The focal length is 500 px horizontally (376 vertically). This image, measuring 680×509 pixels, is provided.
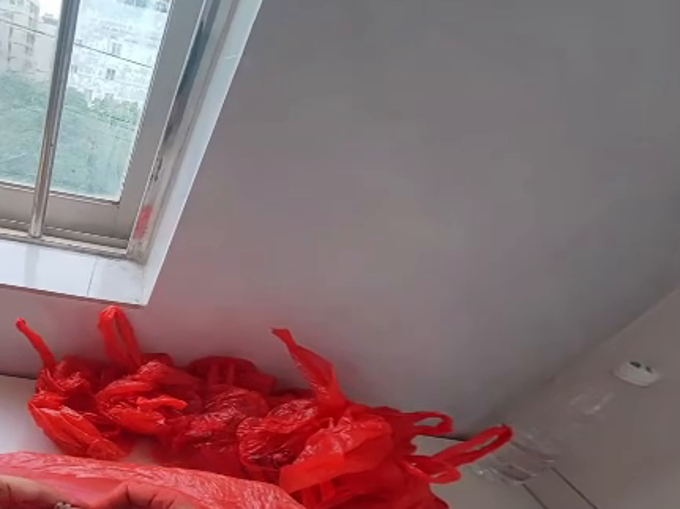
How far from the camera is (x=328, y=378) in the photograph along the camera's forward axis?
0.495 m

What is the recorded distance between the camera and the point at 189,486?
10.62 inches

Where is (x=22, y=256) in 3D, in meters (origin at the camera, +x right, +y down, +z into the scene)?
(-0.388, -0.019, 0.581)

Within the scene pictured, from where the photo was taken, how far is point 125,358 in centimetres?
48.6

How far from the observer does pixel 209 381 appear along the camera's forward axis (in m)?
0.538

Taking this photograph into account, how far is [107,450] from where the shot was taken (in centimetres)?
40.1

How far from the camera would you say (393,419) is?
0.560 m

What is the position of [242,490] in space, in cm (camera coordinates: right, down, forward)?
(-4.8, 19.3, 29.0)

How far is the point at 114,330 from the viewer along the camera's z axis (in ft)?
1.578

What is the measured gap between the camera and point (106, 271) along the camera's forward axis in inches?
22.56

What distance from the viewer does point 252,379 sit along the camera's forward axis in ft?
1.840

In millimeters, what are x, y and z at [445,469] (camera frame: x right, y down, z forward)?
(95, 240, 456)
